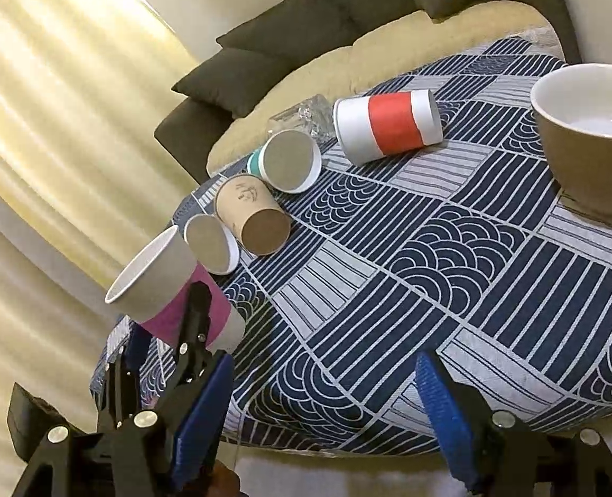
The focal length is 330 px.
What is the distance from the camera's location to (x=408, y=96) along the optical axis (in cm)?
26.0

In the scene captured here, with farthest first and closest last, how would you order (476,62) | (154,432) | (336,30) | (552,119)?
(336,30) > (476,62) > (552,119) > (154,432)

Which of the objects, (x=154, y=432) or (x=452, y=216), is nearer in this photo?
(x=154, y=432)

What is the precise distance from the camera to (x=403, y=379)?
0.516 feet

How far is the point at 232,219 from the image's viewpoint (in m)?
0.32

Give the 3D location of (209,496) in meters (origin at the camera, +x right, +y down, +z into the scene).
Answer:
(-0.056, 0.133, 0.133)

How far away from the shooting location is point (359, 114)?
0.919ft

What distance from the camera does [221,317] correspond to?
0.22 meters

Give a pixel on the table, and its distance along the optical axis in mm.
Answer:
(485, 294), 160 mm

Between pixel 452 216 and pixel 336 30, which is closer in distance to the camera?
pixel 452 216

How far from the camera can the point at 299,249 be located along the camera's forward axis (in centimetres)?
30.7

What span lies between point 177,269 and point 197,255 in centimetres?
13.2

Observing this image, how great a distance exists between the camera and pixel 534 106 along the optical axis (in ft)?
0.44

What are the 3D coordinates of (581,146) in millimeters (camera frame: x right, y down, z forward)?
(133, -54, 110)

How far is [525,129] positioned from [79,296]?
41.20 inches

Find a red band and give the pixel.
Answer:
(387, 128)

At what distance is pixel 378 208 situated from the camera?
10.72 inches

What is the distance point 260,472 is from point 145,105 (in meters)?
1.44

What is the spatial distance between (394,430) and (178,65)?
1.82 metres
